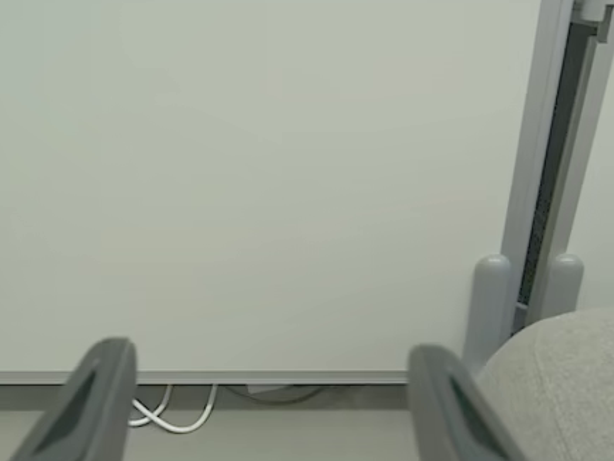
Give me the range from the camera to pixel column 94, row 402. 0.091 m.
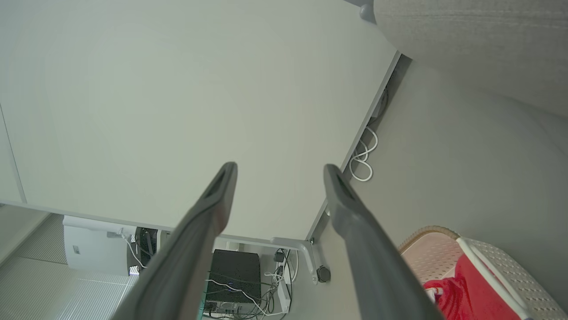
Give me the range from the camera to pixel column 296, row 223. 1.002 m.
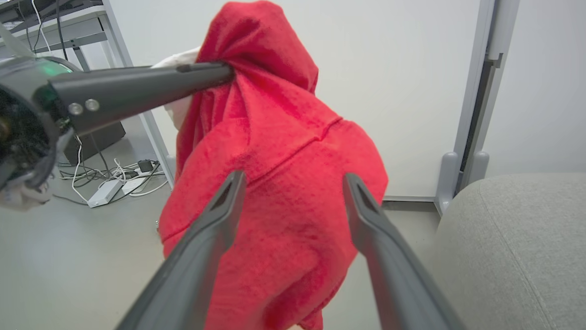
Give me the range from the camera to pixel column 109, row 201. 1.167 m.
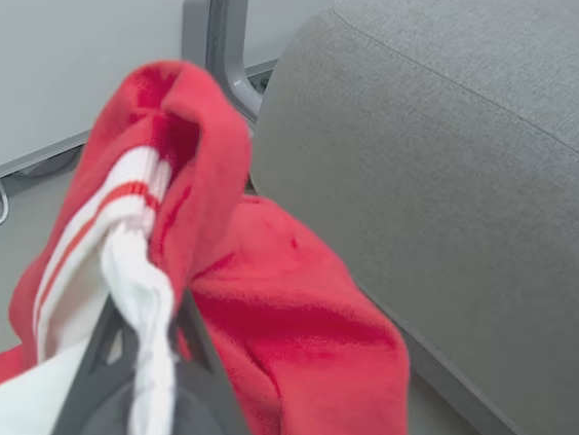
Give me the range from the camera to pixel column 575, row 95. 0.422 m.
